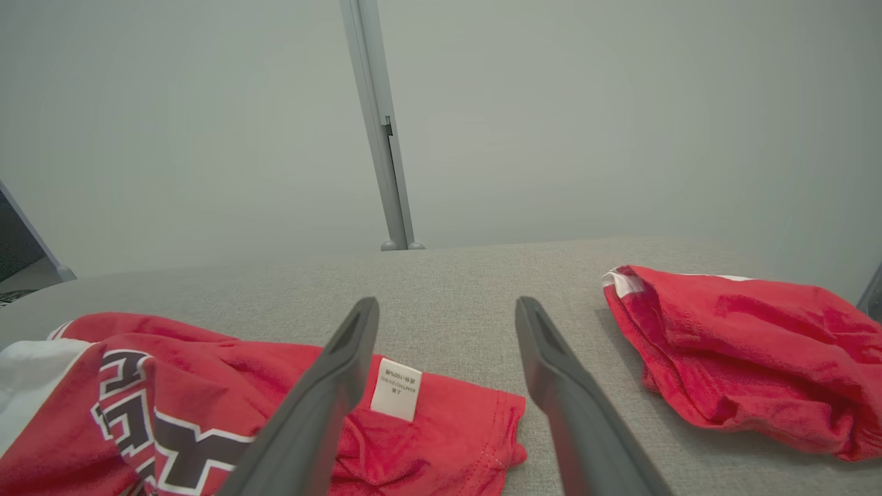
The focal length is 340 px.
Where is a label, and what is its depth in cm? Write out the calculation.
Position in the image: (396, 388)
Edge pixels: (376, 385), (418, 394)
Span in the image = sqrt((418 - 376)^2 + (394 - 385)^2) = 43 px
Real span ≈ 2.4 cm
Depth = focal length * real span / span in the image = 340 * 2.4 / 43 = 19.0 cm
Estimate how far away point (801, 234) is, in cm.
64.5
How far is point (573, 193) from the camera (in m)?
0.671
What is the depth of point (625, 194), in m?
0.659
